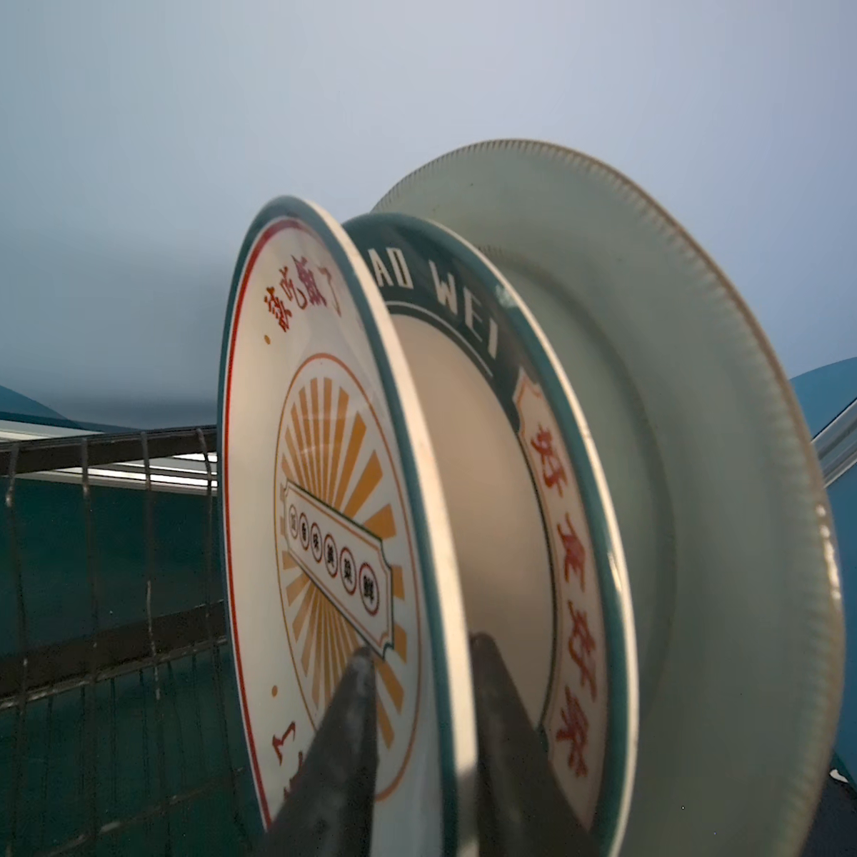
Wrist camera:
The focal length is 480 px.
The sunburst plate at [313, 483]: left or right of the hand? Left
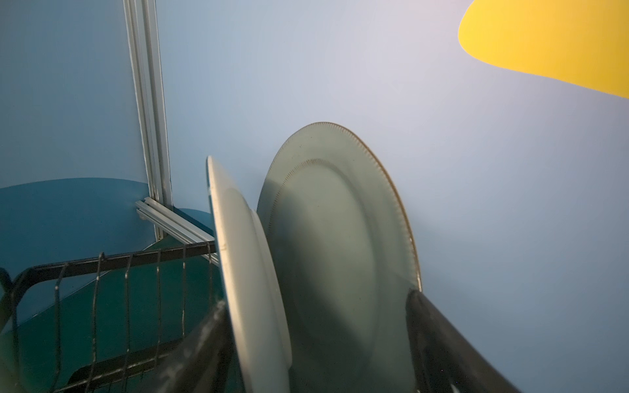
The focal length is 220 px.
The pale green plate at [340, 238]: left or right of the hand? Right
